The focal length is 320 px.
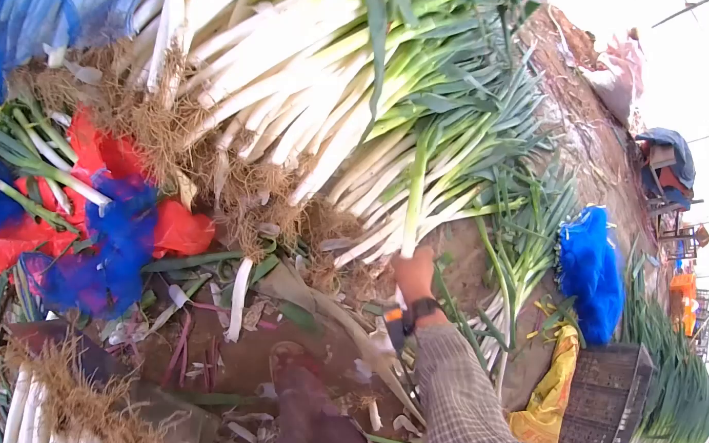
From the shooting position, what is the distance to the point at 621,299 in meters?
1.080

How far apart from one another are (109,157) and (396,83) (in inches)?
22.59

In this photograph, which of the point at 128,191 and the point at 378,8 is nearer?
the point at 378,8

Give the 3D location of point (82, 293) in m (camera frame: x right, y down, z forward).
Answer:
(-0.535, 0.125, 0.435)

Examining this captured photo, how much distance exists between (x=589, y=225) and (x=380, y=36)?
99.3 cm

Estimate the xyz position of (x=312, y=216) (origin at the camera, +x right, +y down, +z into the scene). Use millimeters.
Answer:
(-83, -11, 624)

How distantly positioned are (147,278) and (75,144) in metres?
0.336

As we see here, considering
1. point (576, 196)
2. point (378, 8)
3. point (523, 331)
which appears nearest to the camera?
point (378, 8)

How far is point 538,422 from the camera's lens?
2.152ft

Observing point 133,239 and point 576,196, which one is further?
point 576,196

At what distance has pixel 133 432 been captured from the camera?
198 millimetres

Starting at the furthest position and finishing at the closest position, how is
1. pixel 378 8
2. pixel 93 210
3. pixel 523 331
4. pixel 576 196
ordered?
pixel 576 196
pixel 523 331
pixel 93 210
pixel 378 8

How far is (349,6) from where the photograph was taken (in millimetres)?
365

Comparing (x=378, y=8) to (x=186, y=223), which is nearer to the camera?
(x=378, y=8)

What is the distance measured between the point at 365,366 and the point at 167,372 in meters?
0.427

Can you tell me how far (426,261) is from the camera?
1.821 feet

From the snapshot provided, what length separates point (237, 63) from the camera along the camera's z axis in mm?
351

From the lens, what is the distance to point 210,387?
1.713ft

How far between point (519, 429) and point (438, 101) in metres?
0.943

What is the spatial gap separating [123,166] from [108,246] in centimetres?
15.6

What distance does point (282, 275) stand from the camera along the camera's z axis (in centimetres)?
57.0

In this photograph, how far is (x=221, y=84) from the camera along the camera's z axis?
13.39 inches

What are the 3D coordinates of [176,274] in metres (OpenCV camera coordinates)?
(-0.355, 0.098, 0.551)
